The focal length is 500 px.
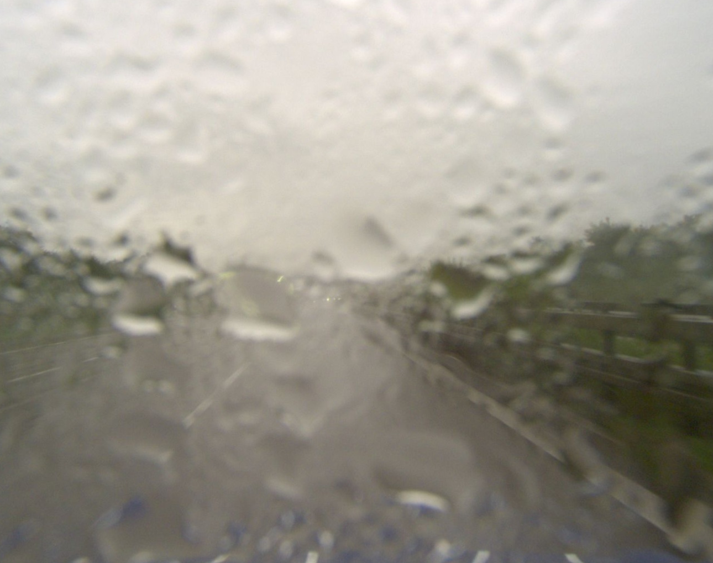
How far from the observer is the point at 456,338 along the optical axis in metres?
11.6

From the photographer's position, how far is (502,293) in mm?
13969

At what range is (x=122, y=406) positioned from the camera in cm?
750

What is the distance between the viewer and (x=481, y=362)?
10247 mm

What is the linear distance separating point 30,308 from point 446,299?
27.6m

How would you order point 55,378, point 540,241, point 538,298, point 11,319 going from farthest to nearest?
1. point 540,241
2. point 11,319
3. point 538,298
4. point 55,378

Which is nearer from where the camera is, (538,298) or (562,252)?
(538,298)

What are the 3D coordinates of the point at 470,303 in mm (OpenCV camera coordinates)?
(2827, 589, 13162)

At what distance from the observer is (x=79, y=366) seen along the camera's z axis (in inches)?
484

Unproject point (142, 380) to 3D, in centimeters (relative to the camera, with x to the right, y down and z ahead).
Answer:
(-446, 204, 995)

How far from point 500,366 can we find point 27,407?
8095mm

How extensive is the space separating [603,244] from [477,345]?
47.3m

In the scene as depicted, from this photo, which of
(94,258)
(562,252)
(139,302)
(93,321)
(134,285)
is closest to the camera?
(93,321)

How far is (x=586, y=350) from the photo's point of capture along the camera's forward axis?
932 centimetres

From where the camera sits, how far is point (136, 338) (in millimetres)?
19609

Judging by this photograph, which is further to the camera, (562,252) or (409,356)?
(562,252)

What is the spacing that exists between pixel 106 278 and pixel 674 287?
4607 cm

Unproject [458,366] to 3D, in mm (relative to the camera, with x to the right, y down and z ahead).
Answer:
(1982, 1715, 10272)

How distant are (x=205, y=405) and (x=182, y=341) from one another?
1138cm

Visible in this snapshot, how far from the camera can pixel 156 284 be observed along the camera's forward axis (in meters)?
59.3

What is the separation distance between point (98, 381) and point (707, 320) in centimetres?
1067

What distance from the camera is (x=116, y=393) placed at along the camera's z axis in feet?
28.3

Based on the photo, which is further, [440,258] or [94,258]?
[94,258]
